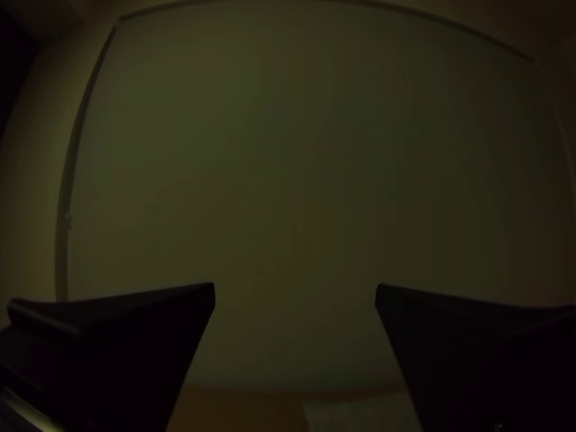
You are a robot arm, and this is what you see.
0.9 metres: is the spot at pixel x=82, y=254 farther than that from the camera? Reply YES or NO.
NO
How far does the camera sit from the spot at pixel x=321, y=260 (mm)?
Its depth is about 460 millimetres.
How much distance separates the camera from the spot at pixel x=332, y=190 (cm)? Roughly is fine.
Somewhere near 47 centimetres.
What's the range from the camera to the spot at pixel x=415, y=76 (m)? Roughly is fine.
The depth is 0.51 metres.
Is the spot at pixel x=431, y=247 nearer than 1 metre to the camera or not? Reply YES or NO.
YES
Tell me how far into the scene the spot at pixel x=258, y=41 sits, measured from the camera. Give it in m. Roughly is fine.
0.52 metres or so.
